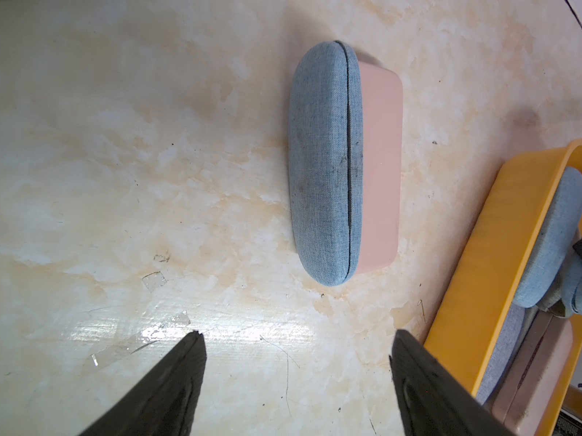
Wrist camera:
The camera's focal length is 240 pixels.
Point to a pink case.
[381, 169]

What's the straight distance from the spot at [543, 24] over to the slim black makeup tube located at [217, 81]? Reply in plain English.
There isn't a slim black makeup tube in this view.

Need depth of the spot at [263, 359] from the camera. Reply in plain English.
About 8.3 inches from the camera.

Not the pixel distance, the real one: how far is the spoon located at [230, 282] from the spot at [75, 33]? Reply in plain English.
I don't see the spoon anywhere in the frame.

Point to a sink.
I can't spot any sink.

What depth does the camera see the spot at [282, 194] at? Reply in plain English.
7.9 inches from the camera.

